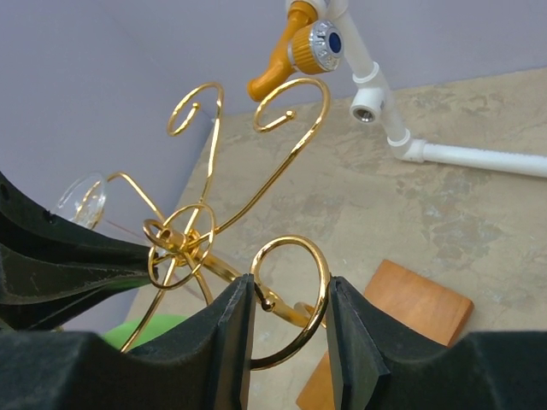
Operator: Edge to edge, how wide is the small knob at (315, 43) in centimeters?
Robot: 4.2
